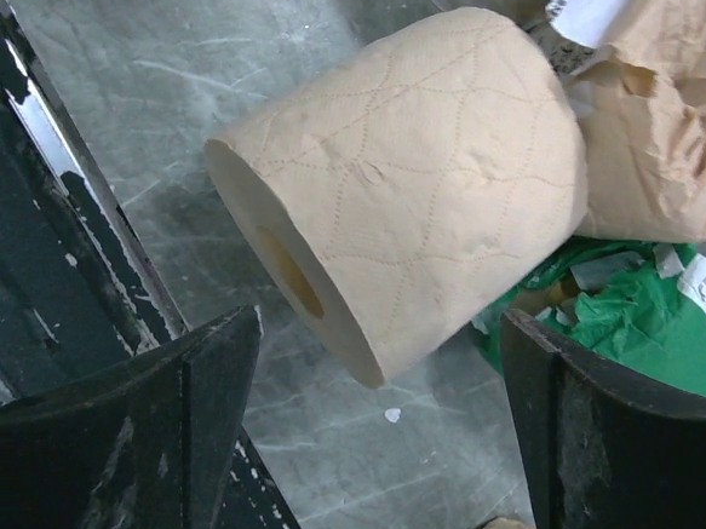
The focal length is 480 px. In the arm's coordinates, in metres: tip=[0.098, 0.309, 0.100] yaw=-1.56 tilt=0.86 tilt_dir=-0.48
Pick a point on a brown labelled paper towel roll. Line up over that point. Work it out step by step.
Brown labelled paper towel roll: at (402, 189)
Where the gripper would land: (386, 313)
Gap right in the image ≈ 0.003 m
Gap up in the image ≈ 0.038 m
Image right, in the arm's axes = (cos(yaw), sin(yaw)) = (cos(-1.56), sin(-1.56)) = (0.011, -1.000)
Image up, in the arm's axes = (-sin(yaw), cos(yaw)) = (1.000, 0.011)
Move = gap right × image right + gap up × image up = 0.003 × (0.011, -1.000) + 0.038 × (1.000, 0.011) = (0.038, -0.003) m
New position = tip + move = (0.098, 0.309) + (0.038, -0.003) = (0.136, 0.306) m
Length of the move = √(0.038² + (-0.003)²) = 0.038 m
Lined up to begin with (within 0.02 m)? 0.038 ≥ 0.02, so no
